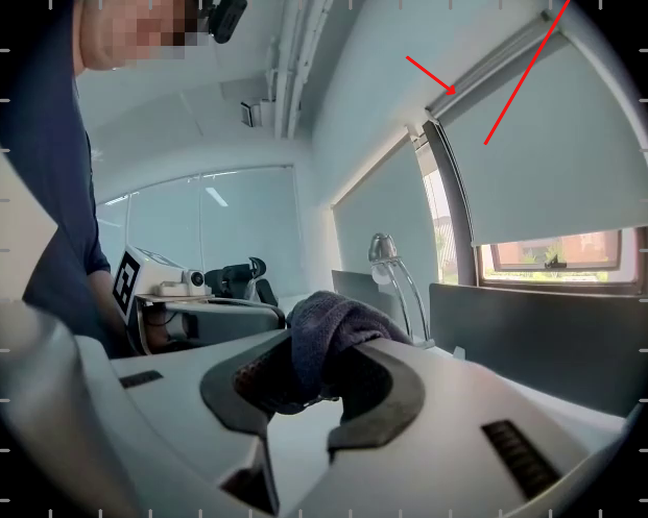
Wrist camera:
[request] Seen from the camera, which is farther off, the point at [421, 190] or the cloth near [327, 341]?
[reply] The point at [421, 190].
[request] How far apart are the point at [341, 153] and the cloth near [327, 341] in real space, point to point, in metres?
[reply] 1.42 m.
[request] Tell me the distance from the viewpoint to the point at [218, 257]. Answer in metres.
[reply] 1.64 m.
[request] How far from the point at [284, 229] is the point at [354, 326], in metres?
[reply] 1.87 m.
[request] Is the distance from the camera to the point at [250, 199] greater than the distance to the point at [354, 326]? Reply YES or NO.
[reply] YES.
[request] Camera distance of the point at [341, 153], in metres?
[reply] 1.16 m.
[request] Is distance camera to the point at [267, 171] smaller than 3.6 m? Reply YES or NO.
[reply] YES.
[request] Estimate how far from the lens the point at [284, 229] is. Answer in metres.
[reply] 1.85 m.
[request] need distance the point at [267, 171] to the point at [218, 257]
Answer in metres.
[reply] 1.23 m.
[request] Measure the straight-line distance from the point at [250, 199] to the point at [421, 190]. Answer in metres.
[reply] 1.78 m.
